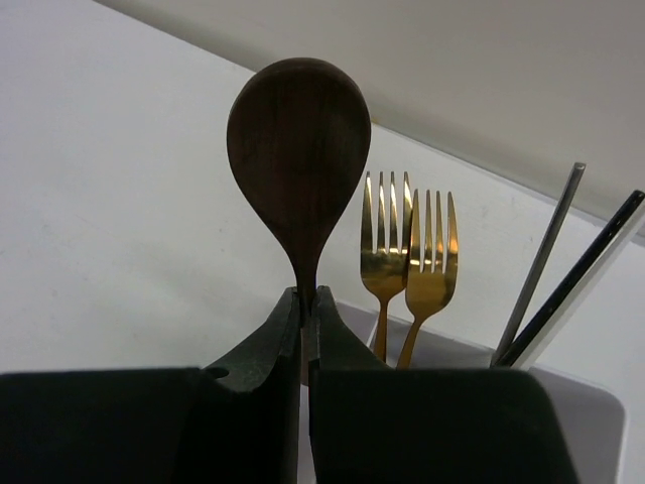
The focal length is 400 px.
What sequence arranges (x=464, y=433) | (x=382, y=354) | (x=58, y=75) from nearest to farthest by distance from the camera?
1. (x=464, y=433)
2. (x=382, y=354)
3. (x=58, y=75)

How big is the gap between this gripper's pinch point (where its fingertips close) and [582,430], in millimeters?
130

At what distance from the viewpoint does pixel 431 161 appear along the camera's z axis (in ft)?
1.107

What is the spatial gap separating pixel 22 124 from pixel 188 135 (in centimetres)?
13.3

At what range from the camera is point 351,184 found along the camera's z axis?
103 mm

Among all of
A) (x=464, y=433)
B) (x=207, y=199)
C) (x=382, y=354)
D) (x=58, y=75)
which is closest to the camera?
(x=464, y=433)

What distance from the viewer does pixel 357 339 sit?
0.312ft

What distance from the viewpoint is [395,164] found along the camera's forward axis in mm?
334

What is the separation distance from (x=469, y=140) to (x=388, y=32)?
11.8 centimetres

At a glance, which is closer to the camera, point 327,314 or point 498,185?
point 327,314

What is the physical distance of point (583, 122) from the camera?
0.900 ft

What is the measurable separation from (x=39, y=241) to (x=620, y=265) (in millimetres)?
455

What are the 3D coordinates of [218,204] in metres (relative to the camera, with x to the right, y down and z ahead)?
(-0.083, -0.032, 0.311)

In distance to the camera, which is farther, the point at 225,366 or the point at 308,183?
the point at 308,183

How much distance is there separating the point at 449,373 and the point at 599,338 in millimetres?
341

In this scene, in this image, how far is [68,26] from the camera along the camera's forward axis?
1.156ft

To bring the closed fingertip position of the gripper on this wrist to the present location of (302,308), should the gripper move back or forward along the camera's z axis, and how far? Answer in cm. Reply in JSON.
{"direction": "back", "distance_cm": 2.7}

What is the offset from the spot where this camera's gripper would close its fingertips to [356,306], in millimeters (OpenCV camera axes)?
(22, 14, 65)

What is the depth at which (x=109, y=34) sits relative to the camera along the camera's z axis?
13.90 inches

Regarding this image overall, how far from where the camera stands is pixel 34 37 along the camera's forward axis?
34.6 centimetres

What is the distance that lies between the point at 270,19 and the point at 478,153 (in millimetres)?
205

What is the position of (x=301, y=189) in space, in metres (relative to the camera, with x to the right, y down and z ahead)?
(-0.006, -0.014, 0.102)

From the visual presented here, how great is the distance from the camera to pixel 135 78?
0.341 meters

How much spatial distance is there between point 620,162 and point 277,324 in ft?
1.015

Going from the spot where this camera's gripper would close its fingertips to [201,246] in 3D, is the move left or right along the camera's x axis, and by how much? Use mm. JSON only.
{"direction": "left", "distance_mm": 88}

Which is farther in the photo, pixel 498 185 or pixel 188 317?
pixel 498 185

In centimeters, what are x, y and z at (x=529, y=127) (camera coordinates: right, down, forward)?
(15.5, -8.8, 29.8)
